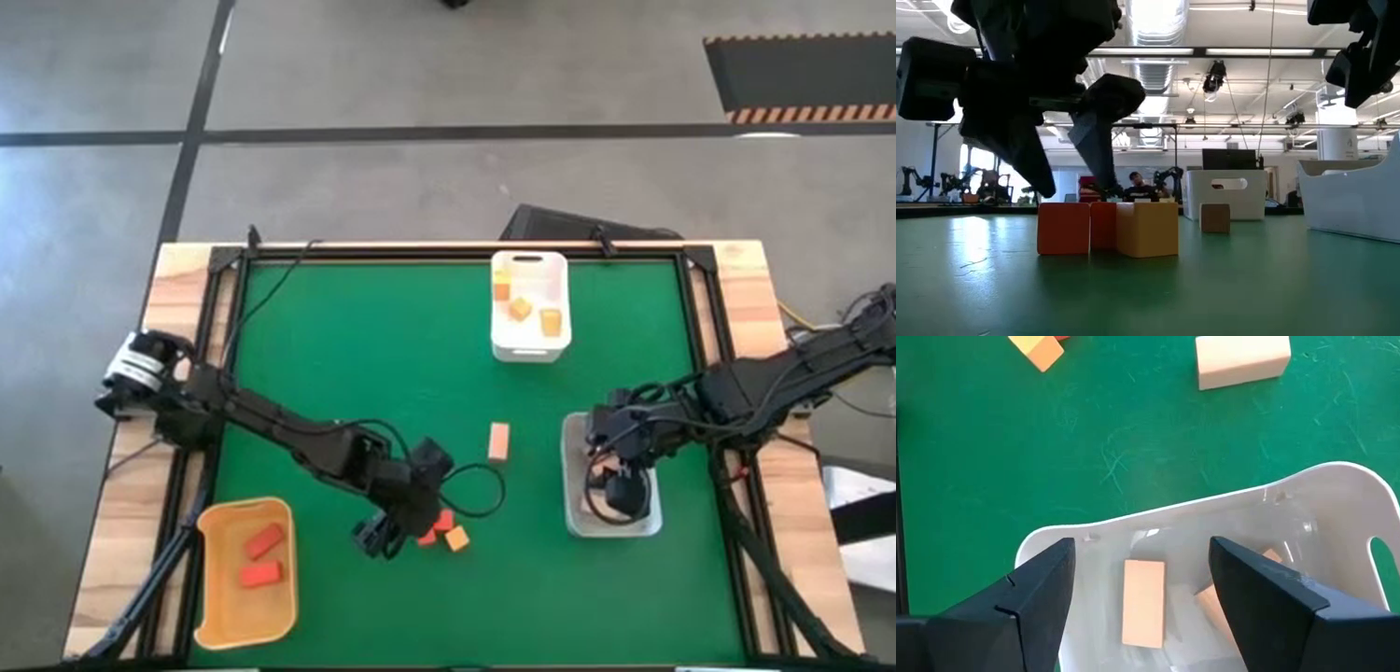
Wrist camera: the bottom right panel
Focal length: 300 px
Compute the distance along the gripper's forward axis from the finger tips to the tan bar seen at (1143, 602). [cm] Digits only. 8.4
